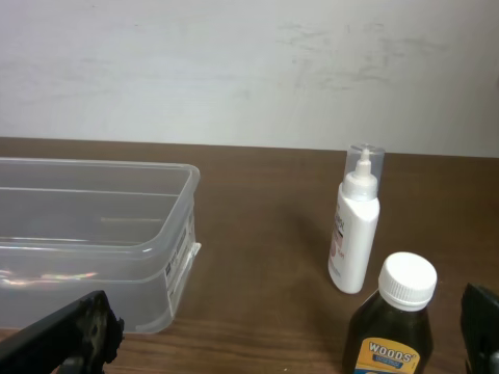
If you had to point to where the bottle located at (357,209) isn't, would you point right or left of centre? left
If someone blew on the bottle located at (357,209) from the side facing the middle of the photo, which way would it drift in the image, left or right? right
